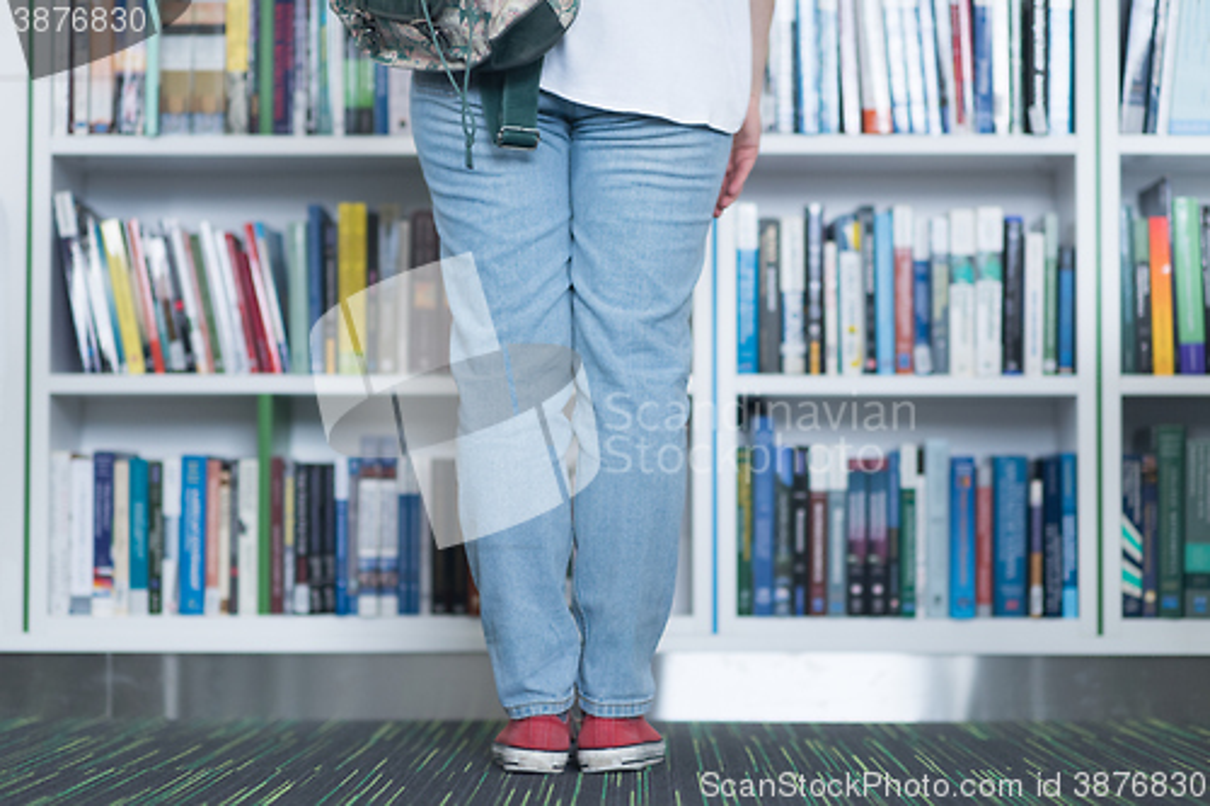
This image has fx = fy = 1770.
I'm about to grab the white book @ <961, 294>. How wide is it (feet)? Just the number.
0.1
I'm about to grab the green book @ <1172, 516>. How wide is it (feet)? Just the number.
0.1
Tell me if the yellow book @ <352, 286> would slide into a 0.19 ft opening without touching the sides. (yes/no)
yes
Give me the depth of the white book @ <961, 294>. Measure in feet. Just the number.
8.6
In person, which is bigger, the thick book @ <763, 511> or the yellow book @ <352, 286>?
thick book
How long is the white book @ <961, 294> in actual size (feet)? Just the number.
0.8
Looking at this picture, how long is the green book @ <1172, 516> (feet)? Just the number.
0.9
